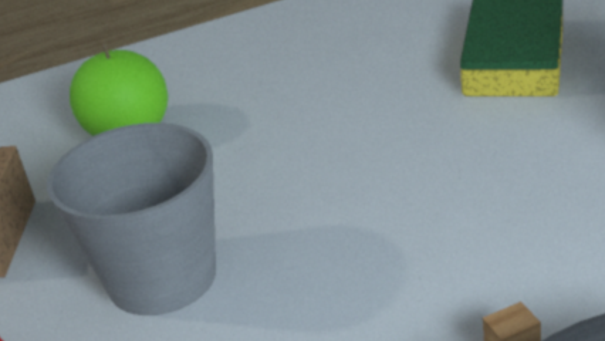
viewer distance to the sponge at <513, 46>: 75.5 cm
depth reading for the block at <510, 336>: 53.0 cm
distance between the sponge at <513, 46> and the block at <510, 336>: 28.1 cm
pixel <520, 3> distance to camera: 80.3 cm
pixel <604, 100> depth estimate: 73.5 cm
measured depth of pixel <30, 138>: 79.4 cm
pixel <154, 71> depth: 75.4 cm
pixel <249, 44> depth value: 86.4 cm
